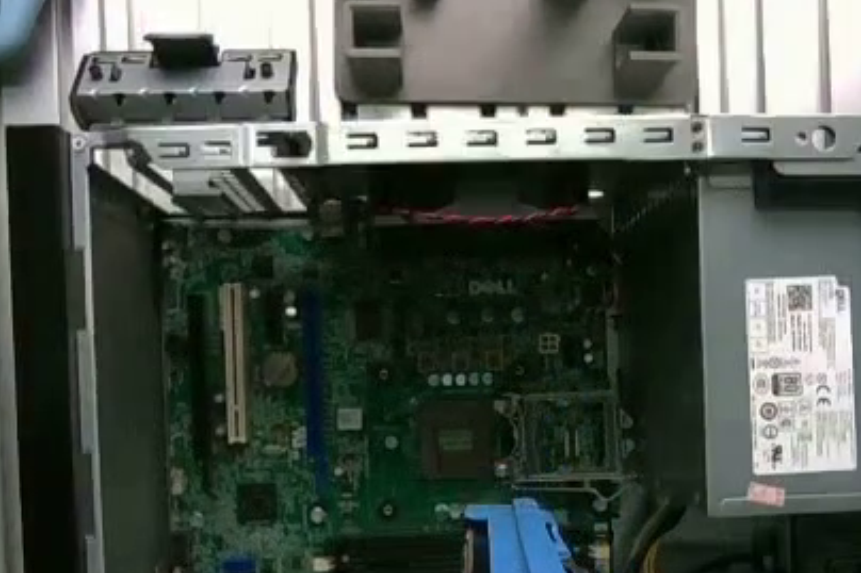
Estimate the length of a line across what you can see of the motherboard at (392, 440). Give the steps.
True span ≈ 24.9 cm
Edges: (169, 443), (623, 438)
Span in the image = √((623 - 169)² + (443 - 438)²) = 454 px
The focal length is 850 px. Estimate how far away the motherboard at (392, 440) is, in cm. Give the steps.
Depth = focal length × true span / span in the image = 850 × 24.9 / 454 = 46.6 cm
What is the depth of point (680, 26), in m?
0.489
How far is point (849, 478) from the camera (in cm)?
33.7
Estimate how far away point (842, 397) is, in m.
0.337
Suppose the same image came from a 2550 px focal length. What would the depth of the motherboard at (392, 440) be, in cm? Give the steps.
Depth = focal length × true span / span in the image = 2550 × 24.9 / 454 = 139.9 cm
